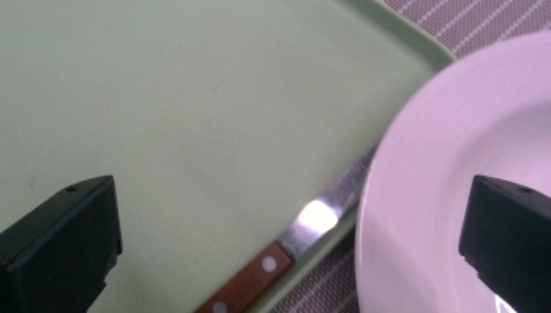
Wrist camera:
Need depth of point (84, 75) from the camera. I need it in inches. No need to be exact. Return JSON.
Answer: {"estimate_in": 8}
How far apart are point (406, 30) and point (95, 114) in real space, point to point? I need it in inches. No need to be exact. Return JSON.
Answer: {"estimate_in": 7}
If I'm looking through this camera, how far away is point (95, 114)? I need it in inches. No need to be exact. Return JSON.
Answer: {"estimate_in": 7}
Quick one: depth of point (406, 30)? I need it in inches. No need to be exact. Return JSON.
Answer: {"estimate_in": 8}
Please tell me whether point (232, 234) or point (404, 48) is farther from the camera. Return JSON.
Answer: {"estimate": "point (404, 48)"}
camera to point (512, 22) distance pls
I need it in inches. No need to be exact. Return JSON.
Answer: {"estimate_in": 8}
